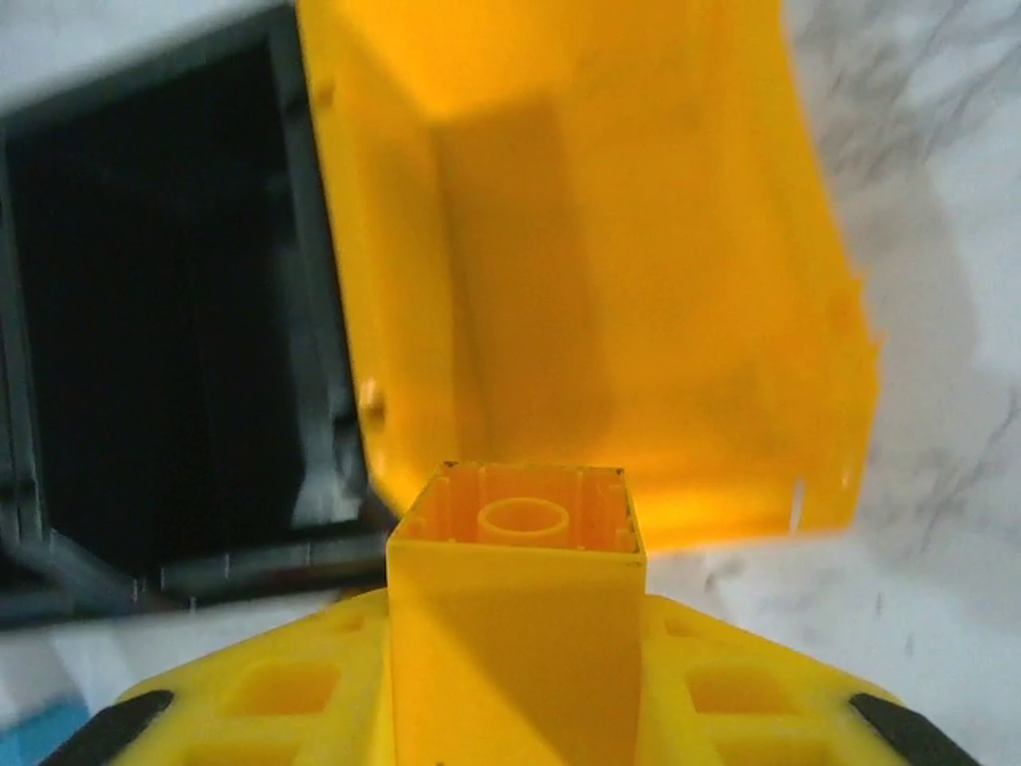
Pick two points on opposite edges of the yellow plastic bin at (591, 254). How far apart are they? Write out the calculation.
Real span: about 12.1 cm
Opposite edges: (343, 290), (836, 233)
Span in the image = sqrt((836 - 343)^2 + (290 - 233)^2) = 496 px
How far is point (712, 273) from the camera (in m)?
0.217
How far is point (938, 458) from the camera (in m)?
0.199
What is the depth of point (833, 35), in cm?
21.3
